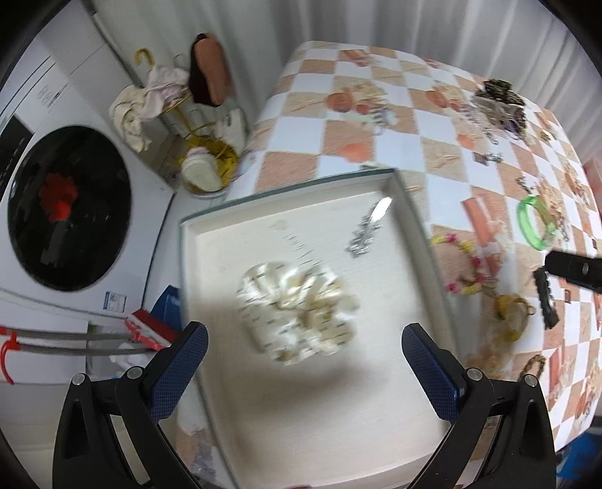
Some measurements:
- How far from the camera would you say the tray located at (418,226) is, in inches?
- About 7.0in.
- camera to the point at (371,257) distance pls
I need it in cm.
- About 20.1cm.
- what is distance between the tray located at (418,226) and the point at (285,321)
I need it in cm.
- About 13.2cm.
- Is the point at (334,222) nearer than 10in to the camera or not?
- Yes.
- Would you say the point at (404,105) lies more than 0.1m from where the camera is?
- Yes.
